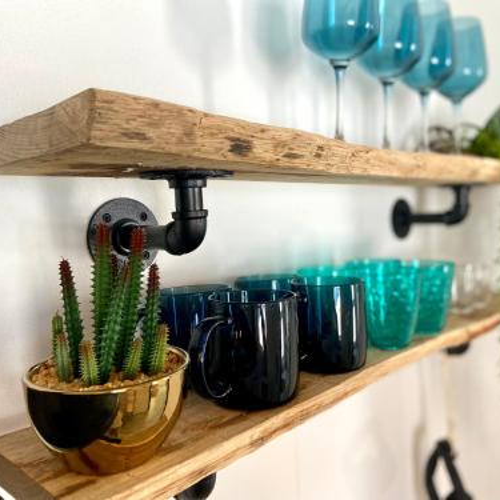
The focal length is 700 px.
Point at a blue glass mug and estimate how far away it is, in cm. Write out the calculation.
Location: (247, 350)
Opposite edges: (228, 406), (267, 290)
Size in the image = sqrt((267 - 228)^2 + (406 - 290)^2) = 122 px
Physical size ≈ 10.2 cm
Distance = focal length * physical size / size in the image = 700 * 10.2 / 122 = 58.5 cm
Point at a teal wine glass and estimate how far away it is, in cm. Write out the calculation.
Location: (466, 67)
Opposite edges: (456, 151), (472, 18)
Size in the image = sqrt((472 - 456)^2 + (151 - 18)^2) = 134 px
Physical size ≈ 19.5 cm
Distance = focal length * physical size / size in the image = 700 * 19.5 / 134 = 101.9 cm
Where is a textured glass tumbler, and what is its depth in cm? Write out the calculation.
Location: (390, 300)
Opposite edges: (383, 260), (396, 348)
Size in the image = sqrt((396 - 383)^2 + (348 - 260)^2) = 89 px
Physical size ≈ 9.9 cm
Distance = focal length * physical size / size in the image = 700 * 9.9 / 89 = 77.9 cm
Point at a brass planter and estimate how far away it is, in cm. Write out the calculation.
Location: (107, 420)
Opposite edges: (36, 430), (180, 410)
Size in the image = sqrt((180 - 36)^2 + (430 - 410)^2) = 145 px
Physical size ≈ 10.1 cm
Distance = focal length * physical size / size in the image = 700 * 10.1 / 145 = 48.8 cm
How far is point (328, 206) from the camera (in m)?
0.919
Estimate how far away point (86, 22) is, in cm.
64.1
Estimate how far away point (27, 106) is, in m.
0.601
